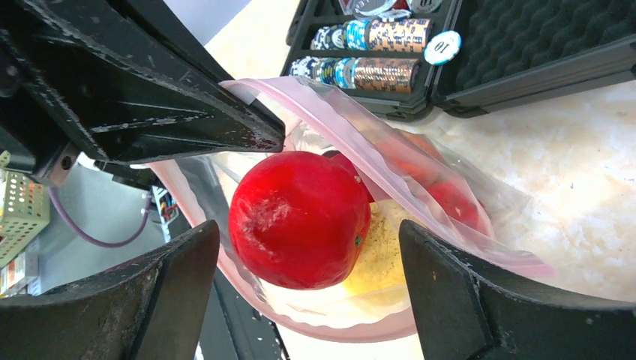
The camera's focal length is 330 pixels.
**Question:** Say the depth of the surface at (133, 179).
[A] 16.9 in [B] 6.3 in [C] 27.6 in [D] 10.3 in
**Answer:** A

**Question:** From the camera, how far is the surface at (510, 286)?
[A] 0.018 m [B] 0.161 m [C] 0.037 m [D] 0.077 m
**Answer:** D

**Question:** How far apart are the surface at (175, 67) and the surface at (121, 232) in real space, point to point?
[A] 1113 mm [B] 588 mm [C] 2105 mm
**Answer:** B

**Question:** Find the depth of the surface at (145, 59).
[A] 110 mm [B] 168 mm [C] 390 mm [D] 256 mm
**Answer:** A

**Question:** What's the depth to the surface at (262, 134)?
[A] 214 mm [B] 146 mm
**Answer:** B

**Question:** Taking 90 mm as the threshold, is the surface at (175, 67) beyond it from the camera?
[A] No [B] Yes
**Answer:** B

